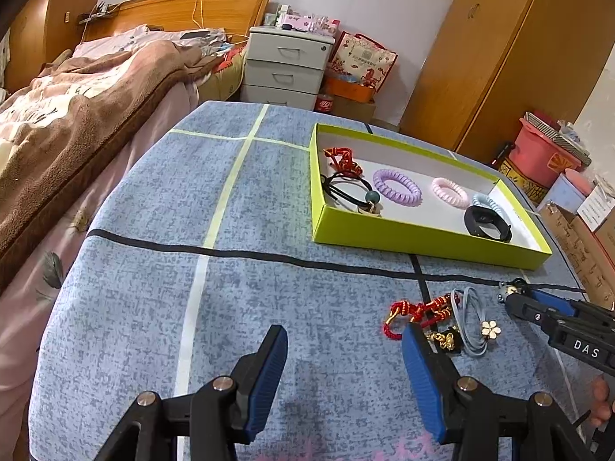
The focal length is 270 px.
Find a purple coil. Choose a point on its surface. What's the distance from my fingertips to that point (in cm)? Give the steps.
Where the fingertips would meet: at (342, 331), depth ≈ 13.1 cm
Purple coil: at (412, 198), depth ≈ 26.0 cm
Ahead = object depth - fingertip depth = 26.0 - 13.1 = 12.9 cm
Right of the fingertips ≈ 6.9 cm
Down from the fingertips ≈ -9.7 cm
Straight-line distance = √(ahead² + right² + down²) = √(12.9² + 6.9² + (-9.7)²) = 17.6 cm
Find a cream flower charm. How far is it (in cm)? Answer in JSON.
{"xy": [491, 330], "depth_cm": 17.4}
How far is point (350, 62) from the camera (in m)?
1.245
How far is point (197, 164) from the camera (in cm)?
21.6
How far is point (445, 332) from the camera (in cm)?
17.0
